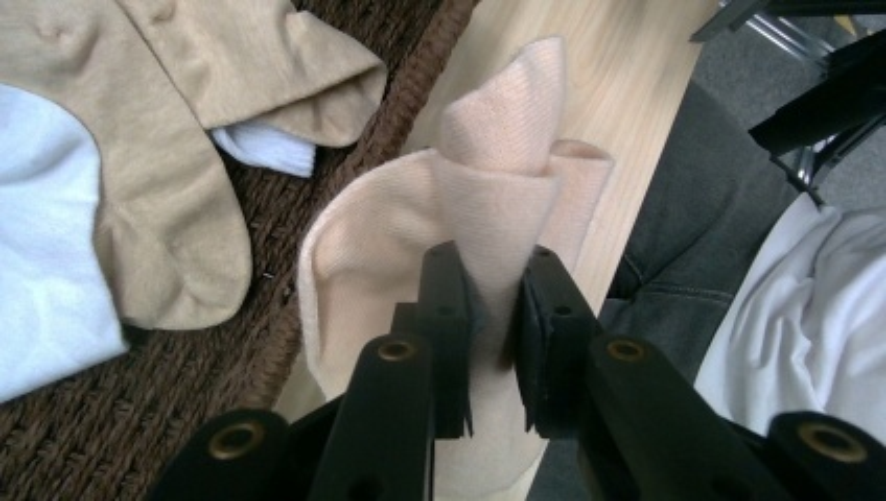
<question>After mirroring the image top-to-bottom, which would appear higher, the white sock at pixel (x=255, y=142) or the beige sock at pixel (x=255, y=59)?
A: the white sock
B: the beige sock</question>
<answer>A: the white sock</answer>
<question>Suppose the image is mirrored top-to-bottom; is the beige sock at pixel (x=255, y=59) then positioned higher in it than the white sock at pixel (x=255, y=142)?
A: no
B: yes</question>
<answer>A: no</answer>
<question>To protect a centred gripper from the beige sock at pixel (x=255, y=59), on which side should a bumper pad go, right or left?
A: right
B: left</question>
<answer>B: left</answer>
